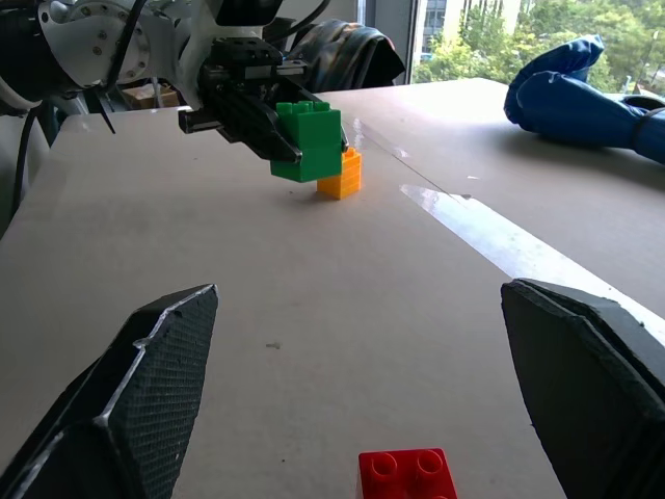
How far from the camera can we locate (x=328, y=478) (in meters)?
0.176

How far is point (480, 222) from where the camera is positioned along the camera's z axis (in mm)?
353

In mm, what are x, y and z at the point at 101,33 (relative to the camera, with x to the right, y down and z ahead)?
(-163, -157, 290)

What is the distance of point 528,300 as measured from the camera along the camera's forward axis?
87 mm

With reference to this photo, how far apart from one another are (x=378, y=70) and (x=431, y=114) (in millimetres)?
454

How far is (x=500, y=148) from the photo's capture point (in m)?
0.512

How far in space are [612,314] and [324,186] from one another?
13.45 inches

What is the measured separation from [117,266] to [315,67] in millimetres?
863

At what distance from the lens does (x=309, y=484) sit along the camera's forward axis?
0.174 metres

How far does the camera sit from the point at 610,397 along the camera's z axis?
0.206 ft

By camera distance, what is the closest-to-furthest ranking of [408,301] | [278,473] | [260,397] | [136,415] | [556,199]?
1. [136,415]
2. [278,473]
3. [260,397]
4. [408,301]
5. [556,199]

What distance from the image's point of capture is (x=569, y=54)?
1.682 feet

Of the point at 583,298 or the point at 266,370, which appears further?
the point at 266,370

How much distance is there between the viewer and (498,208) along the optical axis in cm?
37.5

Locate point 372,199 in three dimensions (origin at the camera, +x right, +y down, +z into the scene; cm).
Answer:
(4.3, -5.1, 39.5)

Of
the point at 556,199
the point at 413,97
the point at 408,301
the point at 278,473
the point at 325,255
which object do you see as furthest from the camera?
the point at 413,97

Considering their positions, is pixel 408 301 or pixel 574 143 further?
pixel 574 143

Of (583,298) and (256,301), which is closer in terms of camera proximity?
(583,298)

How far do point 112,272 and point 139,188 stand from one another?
150mm

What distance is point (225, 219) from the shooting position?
36.5cm

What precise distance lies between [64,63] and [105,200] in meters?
0.138

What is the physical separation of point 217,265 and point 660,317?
0.296m

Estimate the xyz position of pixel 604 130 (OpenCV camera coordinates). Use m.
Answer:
(0.323, -0.142, 0.471)
